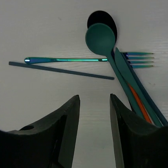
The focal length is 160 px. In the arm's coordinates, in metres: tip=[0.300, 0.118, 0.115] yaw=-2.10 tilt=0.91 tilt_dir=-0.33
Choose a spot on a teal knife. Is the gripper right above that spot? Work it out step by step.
Teal knife: pixel (130, 81)
Where the gripper would land: (111, 91)
Error right in the picture ≈ 0.029 m
Error up in the picture ≈ 0.014 m
Picture right, in the arm's axes = (cos(yaw), sin(yaw)) = (cos(-2.10), sin(-2.10)) = (-0.505, -0.863)
Picture up, in the arm's axes = (-sin(yaw), cos(yaw)) = (0.863, -0.505)
Move = error right × picture right + error up × picture up = 0.029 × (-0.505, -0.863) + 0.014 × (0.863, -0.505) = (-0.003, -0.032) m
New position = tip + move = (0.300, 0.118) + (-0.003, -0.032) = (0.297, 0.086) m
Length of the move = √((-0.003)² + (-0.032)²) = 0.032 m
Lined up (within 0.02 m)? 0.032 ≥ 0.02, so no
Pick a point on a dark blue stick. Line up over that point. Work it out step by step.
Dark blue stick: pixel (60, 70)
Where the gripper would land: (111, 91)
Error right in the picture ≈ -0.083 m
Error up in the picture ≈ 0.034 m
Picture right, in the arm's axes = (cos(yaw), sin(yaw)) = (cos(-2.10), sin(-2.10)) = (-0.505, -0.863)
Picture up, in the arm's axes = (-sin(yaw), cos(yaw)) = (0.863, -0.505)
Move = error right × picture right + error up × picture up = -0.083 × (-0.505, -0.863) + 0.034 × (0.863, -0.505) = (0.071, 0.054) m
New position = tip + move = (0.300, 0.118) + (0.071, 0.054) = (0.371, 0.172) m
Length of the move = √(0.071² + 0.054²) = 0.089 m
Already lined up (within 0.02 m)? 0.089 ≥ 0.02, so no
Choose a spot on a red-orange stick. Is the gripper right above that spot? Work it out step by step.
Red-orange stick: pixel (138, 102)
Where the gripper would land: (111, 91)
Error right in the picture ≈ 0.039 m
Error up in the picture ≈ -0.015 m
Picture right, in the arm's axes = (cos(yaw), sin(yaw)) = (cos(-2.10), sin(-2.10)) = (-0.505, -0.863)
Picture up, in the arm's axes = (-sin(yaw), cos(yaw)) = (0.863, -0.505)
Move = error right × picture right + error up × picture up = 0.039 × (-0.505, -0.863) + (-0.015) × (0.863, -0.505) = (-0.033, -0.026) m
New position = tip + move = (0.300, 0.118) + (-0.033, -0.026) = (0.267, 0.092) m
Length of the move = √((-0.033)² + (-0.026)²) = 0.042 m
Lined up (within 0.02 m)? 0.042 ≥ 0.02, so no
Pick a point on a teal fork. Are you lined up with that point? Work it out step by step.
Teal fork: pixel (72, 59)
Where the gripper would land: (111, 91)
Error right in the picture ≈ -0.062 m
Error up in the picture ≈ 0.050 m
Picture right, in the arm's axes = (cos(yaw), sin(yaw)) = (cos(-2.10), sin(-2.10)) = (-0.505, -0.863)
Picture up, in the arm's axes = (-sin(yaw), cos(yaw)) = (0.863, -0.505)
Move = error right × picture right + error up × picture up = -0.062 × (-0.505, -0.863) + 0.050 × (0.863, -0.505) = (0.074, 0.028) m
New position = tip + move = (0.300, 0.118) + (0.074, 0.028) = (0.374, 0.146) m
Length of the move = √(0.074² + 0.028²) = 0.079 m
Lined up (within 0.02 m)? 0.079 ≥ 0.02, so no
